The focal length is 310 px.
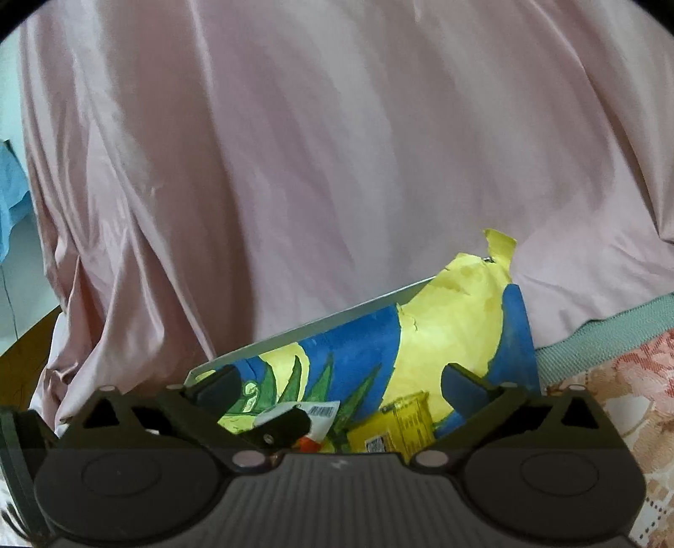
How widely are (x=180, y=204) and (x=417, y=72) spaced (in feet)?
1.07

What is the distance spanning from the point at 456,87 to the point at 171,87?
0.39m

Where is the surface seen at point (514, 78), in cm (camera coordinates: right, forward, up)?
(18.3, 23.4, 22.6)

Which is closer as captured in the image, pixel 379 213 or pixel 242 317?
pixel 379 213

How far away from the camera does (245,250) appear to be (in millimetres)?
456

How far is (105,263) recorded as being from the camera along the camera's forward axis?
0.43 meters

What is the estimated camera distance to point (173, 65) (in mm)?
325

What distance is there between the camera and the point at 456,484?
0.153 feet

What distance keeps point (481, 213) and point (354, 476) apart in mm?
330

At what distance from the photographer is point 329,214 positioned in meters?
0.35

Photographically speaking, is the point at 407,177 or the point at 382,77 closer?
the point at 382,77

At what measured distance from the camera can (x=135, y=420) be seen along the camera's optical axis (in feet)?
0.20

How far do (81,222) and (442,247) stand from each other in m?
0.59

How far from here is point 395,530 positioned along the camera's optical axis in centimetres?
3.7

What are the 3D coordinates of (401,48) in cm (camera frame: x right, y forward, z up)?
(5.9, 23.0, 23.7)

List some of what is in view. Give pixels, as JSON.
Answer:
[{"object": "yellow snack packet", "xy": [400, 426]}, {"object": "floral bedspread", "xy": [624, 401]}]

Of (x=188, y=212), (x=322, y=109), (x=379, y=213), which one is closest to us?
(x=322, y=109)

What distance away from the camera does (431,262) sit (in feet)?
1.15
